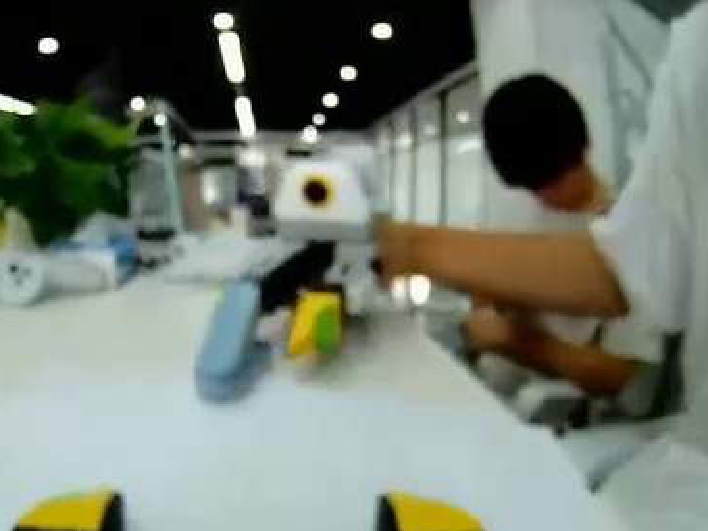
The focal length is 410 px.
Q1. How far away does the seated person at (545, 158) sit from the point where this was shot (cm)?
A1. 54.4

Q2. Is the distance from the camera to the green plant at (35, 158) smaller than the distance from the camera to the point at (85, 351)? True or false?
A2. false

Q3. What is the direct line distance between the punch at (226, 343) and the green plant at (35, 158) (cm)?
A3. 37.7

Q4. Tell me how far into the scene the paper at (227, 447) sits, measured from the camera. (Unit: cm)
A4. 16.1

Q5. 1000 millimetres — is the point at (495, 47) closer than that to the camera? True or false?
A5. false

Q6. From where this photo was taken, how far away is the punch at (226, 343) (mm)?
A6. 200

